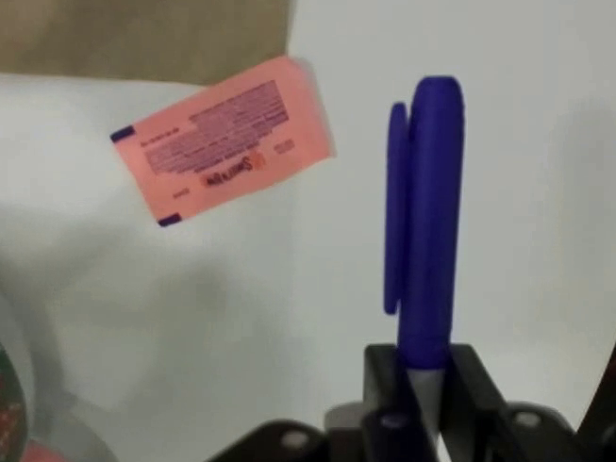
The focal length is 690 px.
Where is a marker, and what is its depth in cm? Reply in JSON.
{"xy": [423, 131], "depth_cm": 14.1}
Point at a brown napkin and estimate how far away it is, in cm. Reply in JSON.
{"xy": [155, 27], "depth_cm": 20.1}
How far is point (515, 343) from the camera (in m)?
0.26
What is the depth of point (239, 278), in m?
0.24
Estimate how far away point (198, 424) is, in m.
0.26
